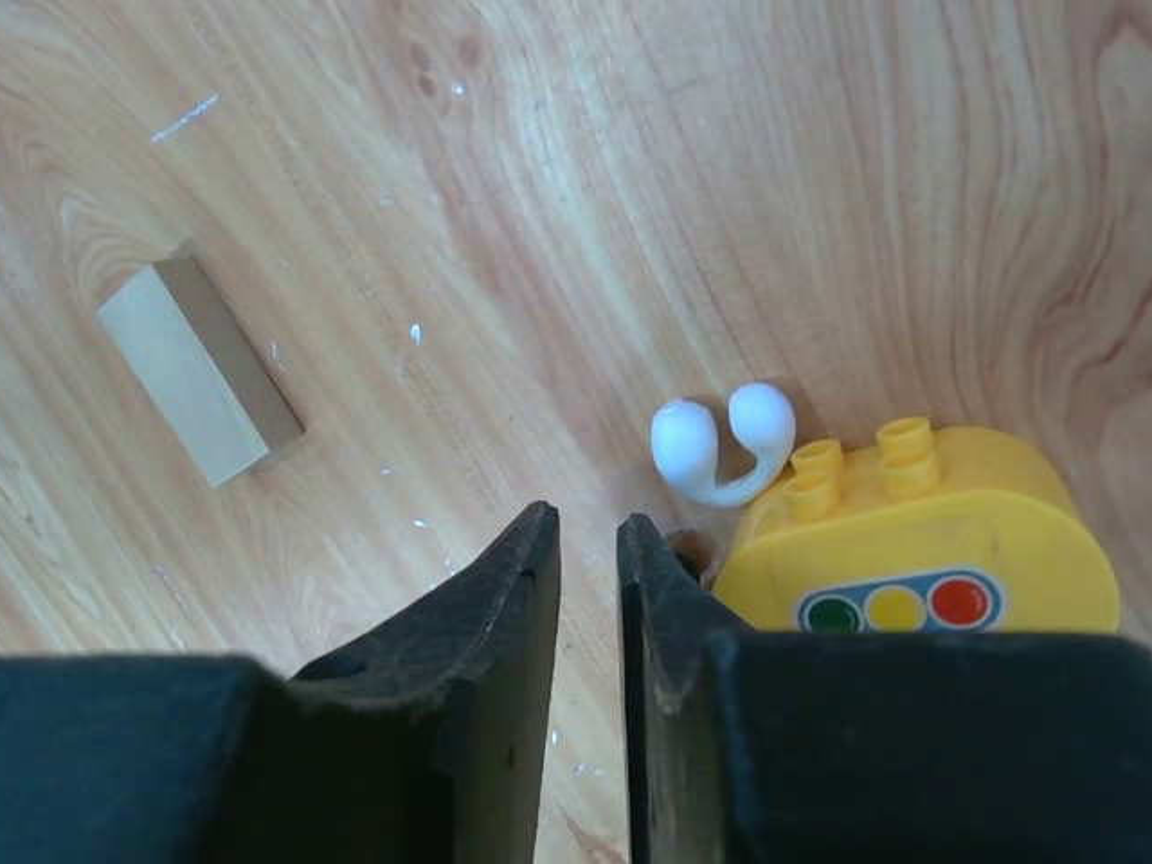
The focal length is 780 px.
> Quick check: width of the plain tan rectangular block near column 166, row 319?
2.7 cm.
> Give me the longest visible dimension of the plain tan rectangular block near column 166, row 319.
4.9 cm.
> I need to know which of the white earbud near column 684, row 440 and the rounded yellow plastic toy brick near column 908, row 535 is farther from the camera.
The white earbud.
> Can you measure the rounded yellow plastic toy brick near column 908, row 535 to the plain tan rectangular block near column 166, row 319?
16.4 cm.
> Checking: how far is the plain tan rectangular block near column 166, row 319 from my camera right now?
17.6 cm.
